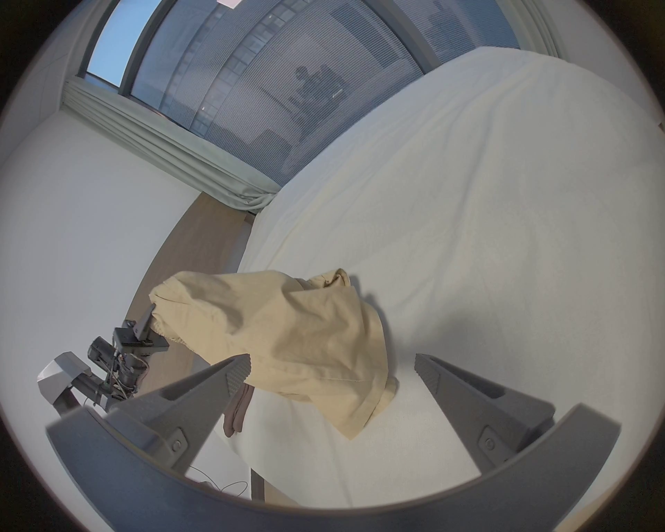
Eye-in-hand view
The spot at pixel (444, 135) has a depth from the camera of 0.317 m.
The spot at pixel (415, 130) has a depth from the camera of 0.406 m.
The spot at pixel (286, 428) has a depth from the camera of 0.282 m.
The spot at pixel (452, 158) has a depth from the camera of 0.281 m.
